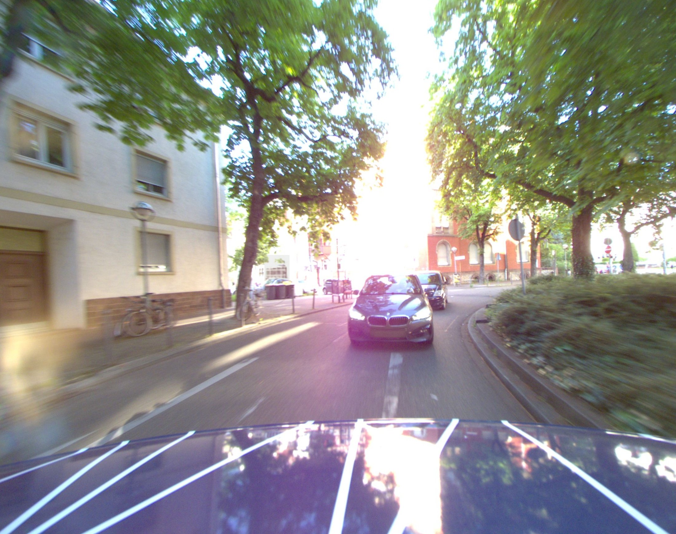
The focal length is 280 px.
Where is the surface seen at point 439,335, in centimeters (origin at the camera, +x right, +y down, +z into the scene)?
(271, 180, 713)

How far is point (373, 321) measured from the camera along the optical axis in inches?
211

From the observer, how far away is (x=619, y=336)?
3820 millimetres

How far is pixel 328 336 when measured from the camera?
24.8ft

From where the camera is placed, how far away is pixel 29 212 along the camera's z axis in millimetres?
8521

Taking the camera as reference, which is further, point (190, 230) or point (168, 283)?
point (190, 230)

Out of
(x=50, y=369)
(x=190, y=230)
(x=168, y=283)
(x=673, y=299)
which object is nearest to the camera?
(x=673, y=299)

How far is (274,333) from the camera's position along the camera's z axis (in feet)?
28.1

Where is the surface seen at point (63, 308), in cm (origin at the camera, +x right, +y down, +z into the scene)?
(-828, 130, 928)

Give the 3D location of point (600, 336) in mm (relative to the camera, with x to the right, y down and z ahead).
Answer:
(3859, 1015, 3760)

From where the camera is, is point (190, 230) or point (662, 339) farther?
point (190, 230)

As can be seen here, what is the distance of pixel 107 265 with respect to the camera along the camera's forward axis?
33.4 ft

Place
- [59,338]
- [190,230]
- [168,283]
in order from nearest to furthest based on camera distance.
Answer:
[59,338] → [168,283] → [190,230]

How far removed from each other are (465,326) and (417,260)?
21.7 meters

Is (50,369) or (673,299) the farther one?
(50,369)

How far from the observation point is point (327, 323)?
388 inches

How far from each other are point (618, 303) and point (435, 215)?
2519 centimetres

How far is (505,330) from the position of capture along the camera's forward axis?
4616 millimetres

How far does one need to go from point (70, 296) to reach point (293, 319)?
22.2 feet

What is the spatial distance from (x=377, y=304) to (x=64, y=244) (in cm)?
983

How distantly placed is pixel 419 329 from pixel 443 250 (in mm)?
25764

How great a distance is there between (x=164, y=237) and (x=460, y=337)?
1169cm

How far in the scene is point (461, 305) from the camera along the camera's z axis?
12.8 m
